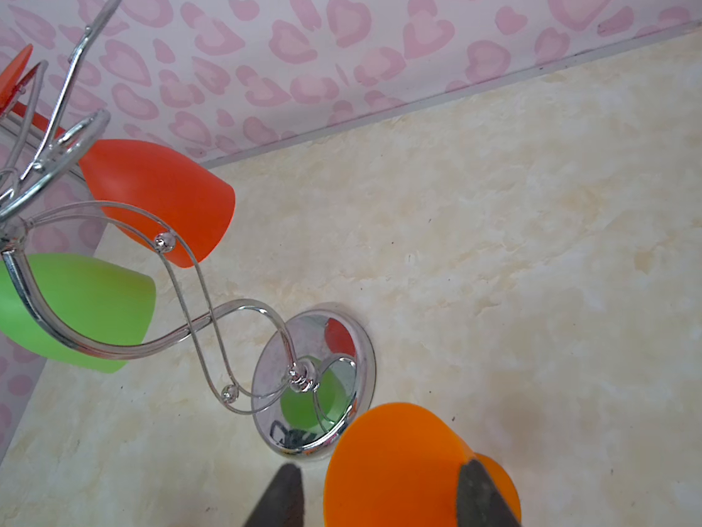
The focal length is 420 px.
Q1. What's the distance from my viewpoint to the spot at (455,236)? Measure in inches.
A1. approx. 17.9 in

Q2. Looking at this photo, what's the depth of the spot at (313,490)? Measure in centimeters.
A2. approx. 41.6 cm

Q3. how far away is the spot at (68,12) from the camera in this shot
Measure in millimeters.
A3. approx. 578 mm

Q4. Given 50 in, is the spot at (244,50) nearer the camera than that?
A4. yes

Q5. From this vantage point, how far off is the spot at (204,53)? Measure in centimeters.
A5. approx. 59.6 cm

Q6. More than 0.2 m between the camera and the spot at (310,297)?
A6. yes

